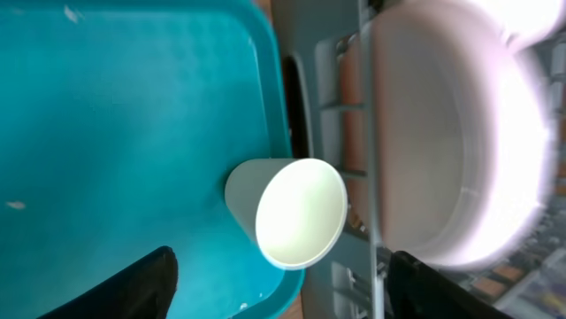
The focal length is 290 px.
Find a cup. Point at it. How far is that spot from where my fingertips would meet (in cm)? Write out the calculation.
Where the fingertips would meet: at (280, 262), depth ≈ 9.5 cm
Cup: at (286, 196), depth ≈ 20.8 cm
Forward = object depth − fingertip depth = 20.8 − 9.5 = 11.3 cm
Right of the fingertips ≈ 0.3 cm
Down from the fingertips ≈ -0.8 cm
Total distance = √(forward² + right² + down²) = √(11.3² + 0.3² + (-0.8)²) = 11.3 cm
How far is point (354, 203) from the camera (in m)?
0.23
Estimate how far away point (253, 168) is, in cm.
22.6
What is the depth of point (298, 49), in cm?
24.8
